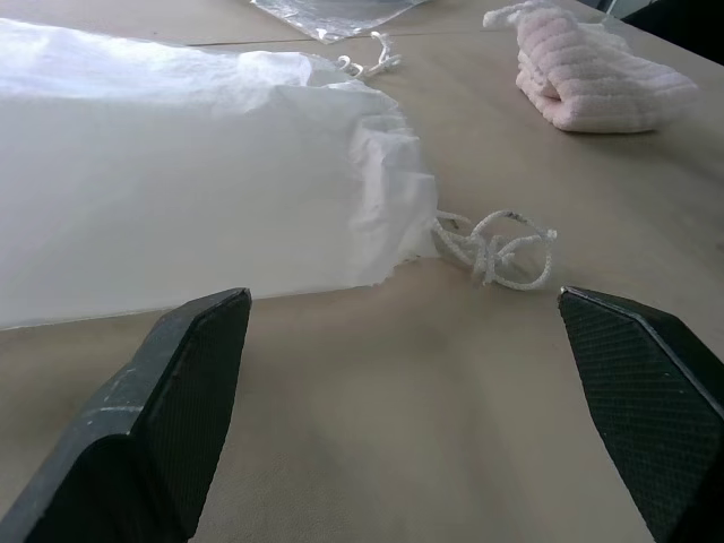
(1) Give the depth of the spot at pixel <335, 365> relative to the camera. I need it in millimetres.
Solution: about 133 mm
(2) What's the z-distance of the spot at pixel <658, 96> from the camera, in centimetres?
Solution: about 31.8 cm
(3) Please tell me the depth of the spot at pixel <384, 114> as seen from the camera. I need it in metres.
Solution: about 0.152 m
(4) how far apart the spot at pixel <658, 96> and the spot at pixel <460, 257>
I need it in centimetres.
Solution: about 25.5 cm
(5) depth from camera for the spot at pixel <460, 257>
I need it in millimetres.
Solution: about 179 mm
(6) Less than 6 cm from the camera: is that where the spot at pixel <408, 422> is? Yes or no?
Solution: no
